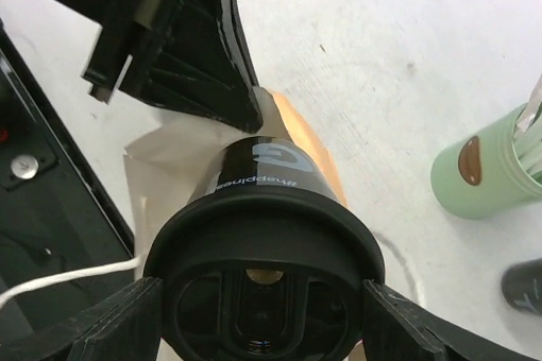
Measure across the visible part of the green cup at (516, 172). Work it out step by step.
Actual size ~ 9.4 cm
Endpoints: (490, 125), (533, 202)
Apparent size = sqrt((533 - 490)**2 + (202 - 125)**2) = 88 px
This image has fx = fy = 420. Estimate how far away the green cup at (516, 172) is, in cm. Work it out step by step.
Depth = focal length * actual size / apparent size = 420 * 9.4 / 88 = 44.9 cm
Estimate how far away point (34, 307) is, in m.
0.480
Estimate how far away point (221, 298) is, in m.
0.148
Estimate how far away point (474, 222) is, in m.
0.558
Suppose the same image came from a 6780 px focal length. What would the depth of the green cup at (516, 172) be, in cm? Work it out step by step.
Depth = focal length * actual size / apparent size = 6780 * 9.4 / 88 = 724.2 cm
